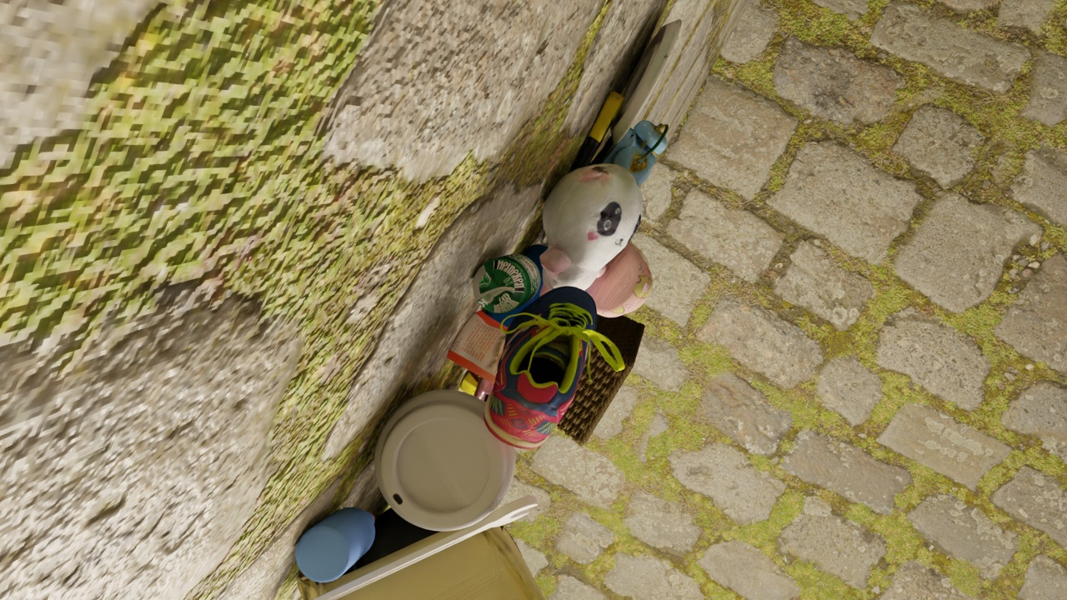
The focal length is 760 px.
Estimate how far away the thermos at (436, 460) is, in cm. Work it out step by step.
Opposite edges: (374, 460), (515, 460)
Physical size across the line of sight ~ 14.8 cm
Size in the image = 515 - 374 = 141 px
Depth = focal length * physical size / size in the image = 760 * 14.8 / 141 = 79.8 cm
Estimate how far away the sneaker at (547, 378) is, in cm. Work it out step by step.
Opposite edges: (484, 418), (596, 316)
Physical size across the line of sight ~ 14.7 cm
Size in the image = sqrt((596 - 484)**2 + (418 - 316)**2) = 151 px
Depth = focal length * physical size / size in the image = 760 * 14.7 / 151 = 74.0 cm
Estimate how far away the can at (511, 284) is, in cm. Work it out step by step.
Opposite edges: (472, 284), (541, 284)
Physical size across the line of sight ~ 6.8 cm
Size in the image = 541 - 472 = 69 px
Depth = focal length * physical size / size in the image = 760 * 6.8 / 69 = 74.9 cm
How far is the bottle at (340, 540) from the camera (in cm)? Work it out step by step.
Opposite edges: (299, 570), (374, 517)
Physical size across the line of sight ~ 8.5 cm
Size in the image = sqrt((374 - 299)**2 + (570 - 517)**2) = 92 px
Depth = focal length * physical size / size in the image = 760 * 8.5 / 92 = 70.2 cm
